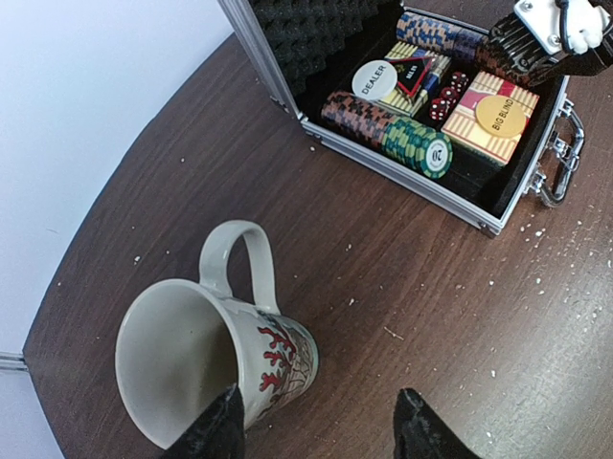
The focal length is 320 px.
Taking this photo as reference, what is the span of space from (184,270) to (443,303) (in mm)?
262

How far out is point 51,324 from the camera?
0.401m

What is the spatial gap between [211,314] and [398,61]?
0.284 meters

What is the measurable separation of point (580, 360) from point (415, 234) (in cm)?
18.2

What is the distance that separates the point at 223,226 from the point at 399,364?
170mm

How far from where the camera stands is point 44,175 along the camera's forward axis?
0.354m

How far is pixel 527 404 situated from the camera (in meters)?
0.192

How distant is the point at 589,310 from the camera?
194 mm

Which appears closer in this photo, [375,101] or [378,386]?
[378,386]

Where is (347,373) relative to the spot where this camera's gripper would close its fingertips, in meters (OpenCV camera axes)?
(0.025, 0.057, 0.154)

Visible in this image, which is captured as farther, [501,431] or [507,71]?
[507,71]

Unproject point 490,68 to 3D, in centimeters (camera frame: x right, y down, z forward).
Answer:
(17.3, -16.8, 25.4)

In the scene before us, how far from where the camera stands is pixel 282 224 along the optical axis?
307mm

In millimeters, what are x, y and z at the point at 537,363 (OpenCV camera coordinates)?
(175, 98, 198)

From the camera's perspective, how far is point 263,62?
223 mm

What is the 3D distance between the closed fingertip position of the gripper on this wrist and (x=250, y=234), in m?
0.127

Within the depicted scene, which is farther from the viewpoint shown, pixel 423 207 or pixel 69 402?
pixel 69 402

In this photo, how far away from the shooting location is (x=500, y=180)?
226mm

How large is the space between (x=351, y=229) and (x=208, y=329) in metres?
0.147

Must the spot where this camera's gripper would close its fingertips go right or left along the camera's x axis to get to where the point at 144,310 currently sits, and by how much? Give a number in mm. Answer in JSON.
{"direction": "left", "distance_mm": 101}

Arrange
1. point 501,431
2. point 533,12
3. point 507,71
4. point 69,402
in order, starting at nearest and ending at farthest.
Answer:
point 533,12, point 501,431, point 507,71, point 69,402

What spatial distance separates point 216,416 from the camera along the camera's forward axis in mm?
73

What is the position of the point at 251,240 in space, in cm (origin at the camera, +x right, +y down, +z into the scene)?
(-4.1, 0.1, 20.8)

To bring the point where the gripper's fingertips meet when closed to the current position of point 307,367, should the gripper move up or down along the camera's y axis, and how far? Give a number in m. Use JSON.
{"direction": "down", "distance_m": 0.042}

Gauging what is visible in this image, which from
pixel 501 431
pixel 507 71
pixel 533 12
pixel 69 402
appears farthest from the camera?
pixel 69 402

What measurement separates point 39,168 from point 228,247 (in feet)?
1.333

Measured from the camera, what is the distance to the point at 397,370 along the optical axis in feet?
0.773
